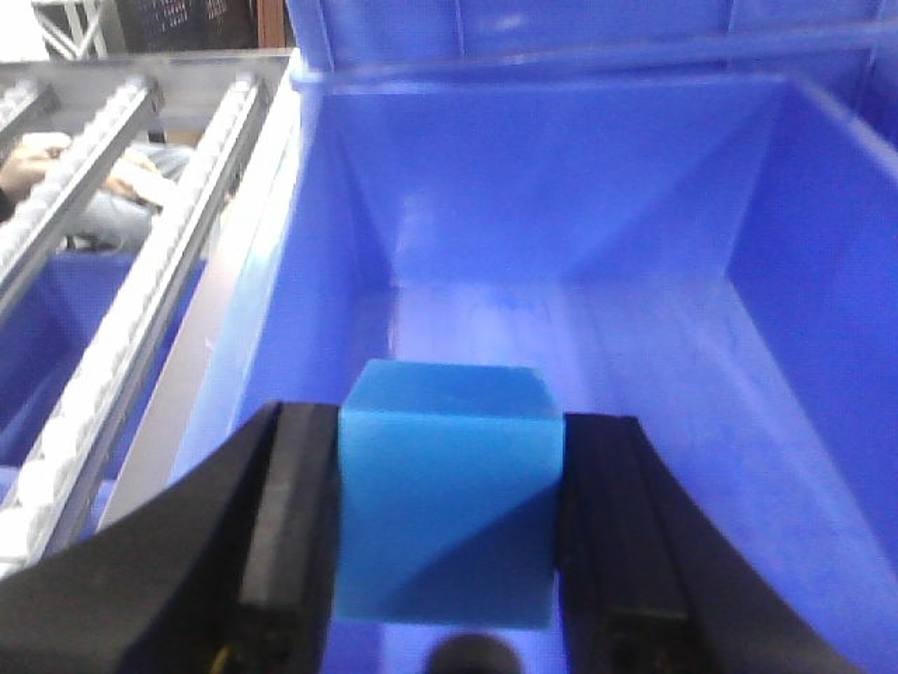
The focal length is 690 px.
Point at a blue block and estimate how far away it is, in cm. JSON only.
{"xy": [453, 448], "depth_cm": 10.3}
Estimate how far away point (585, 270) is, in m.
0.565
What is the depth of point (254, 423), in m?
0.106
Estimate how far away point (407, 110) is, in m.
0.492
